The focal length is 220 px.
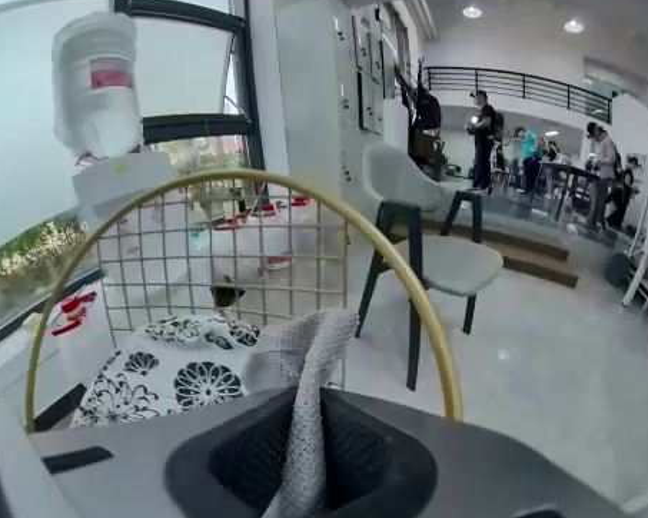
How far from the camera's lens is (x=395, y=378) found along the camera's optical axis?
0.97 metres

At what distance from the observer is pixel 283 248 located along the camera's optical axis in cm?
152.7

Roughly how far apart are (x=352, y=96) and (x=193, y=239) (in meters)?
1.43

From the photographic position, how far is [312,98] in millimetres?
1253

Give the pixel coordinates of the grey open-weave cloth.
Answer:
(312, 358)

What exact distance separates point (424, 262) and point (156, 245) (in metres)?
1.13

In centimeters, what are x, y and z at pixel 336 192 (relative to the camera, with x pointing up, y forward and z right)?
(48.2, 153.4, 9.5)

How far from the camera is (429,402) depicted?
828mm

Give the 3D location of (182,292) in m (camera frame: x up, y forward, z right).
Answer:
(-0.149, 0.878, -0.659)

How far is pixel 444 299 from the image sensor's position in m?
1.46

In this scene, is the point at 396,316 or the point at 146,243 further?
the point at 396,316

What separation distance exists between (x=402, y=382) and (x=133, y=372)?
107.6 cm

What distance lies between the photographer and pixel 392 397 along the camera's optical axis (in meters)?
0.88

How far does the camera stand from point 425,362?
1.02m

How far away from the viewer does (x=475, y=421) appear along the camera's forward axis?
2.349 ft

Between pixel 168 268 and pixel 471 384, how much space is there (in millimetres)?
1575

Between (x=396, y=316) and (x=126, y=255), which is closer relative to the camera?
(x=126, y=255)
